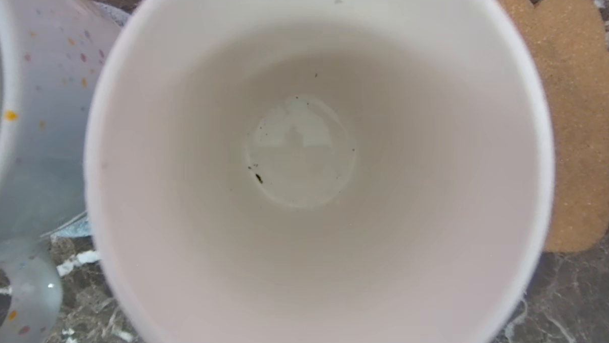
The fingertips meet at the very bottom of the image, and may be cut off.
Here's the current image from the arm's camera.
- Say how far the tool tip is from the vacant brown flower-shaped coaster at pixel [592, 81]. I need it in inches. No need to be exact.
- 7in.
